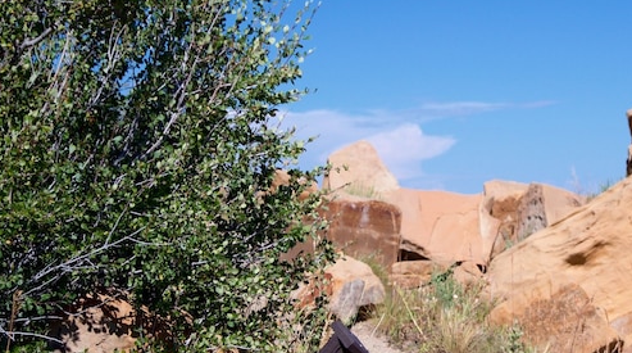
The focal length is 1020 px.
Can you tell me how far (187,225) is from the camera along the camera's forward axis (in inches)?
225

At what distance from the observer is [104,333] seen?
6.18m

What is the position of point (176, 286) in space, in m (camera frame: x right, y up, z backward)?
(-0.78, -0.62, -5.85)

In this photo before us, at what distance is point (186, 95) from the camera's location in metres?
6.39

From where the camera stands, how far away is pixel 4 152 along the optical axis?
519 centimetres

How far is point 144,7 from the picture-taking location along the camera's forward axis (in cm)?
640

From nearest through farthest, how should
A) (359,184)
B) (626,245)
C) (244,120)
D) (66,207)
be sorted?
(66,207) → (244,120) → (626,245) → (359,184)

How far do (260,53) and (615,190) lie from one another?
625 cm

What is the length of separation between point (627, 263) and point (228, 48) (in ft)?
19.3

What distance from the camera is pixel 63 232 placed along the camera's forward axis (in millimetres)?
5341

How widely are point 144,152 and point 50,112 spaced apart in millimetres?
659

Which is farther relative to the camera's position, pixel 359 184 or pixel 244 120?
pixel 359 184

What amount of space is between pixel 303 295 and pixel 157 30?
10.4 ft

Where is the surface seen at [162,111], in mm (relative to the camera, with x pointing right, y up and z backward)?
(-920, 391, -6379)

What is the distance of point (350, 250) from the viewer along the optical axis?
534 inches

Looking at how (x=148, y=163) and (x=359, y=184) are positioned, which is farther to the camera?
(x=359, y=184)

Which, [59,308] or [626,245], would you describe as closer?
[59,308]

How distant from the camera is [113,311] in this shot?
616cm

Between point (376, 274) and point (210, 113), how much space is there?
21.3 ft

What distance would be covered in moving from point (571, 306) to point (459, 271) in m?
2.46

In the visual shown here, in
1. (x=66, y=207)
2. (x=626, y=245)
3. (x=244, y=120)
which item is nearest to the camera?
(x=66, y=207)

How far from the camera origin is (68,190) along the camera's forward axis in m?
5.52

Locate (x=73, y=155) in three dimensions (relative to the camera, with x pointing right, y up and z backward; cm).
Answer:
(-135, 11, -597)
